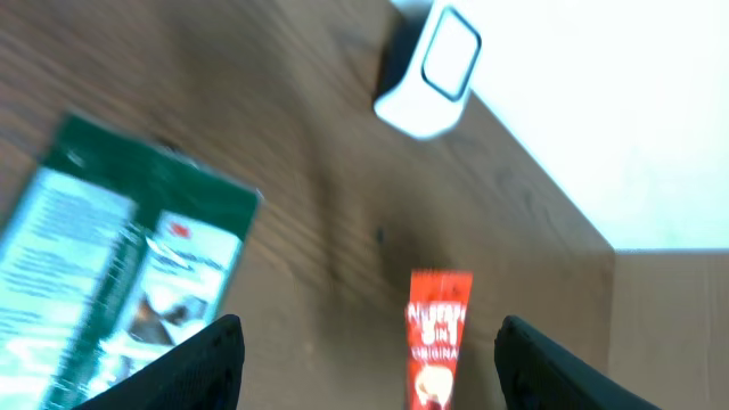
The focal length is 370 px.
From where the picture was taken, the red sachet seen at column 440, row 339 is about 17.2 centimetres away.
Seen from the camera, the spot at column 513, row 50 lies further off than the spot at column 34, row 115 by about 24.4 centimetres.
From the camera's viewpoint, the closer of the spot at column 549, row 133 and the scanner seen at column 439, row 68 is the scanner seen at column 439, row 68.
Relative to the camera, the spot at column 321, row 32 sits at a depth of 37.8 centimetres.
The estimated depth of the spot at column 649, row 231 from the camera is 78.6 centimetres.
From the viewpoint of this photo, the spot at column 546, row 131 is 59.3 centimetres away.
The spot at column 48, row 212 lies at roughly 21.8 centimetres from the camera.
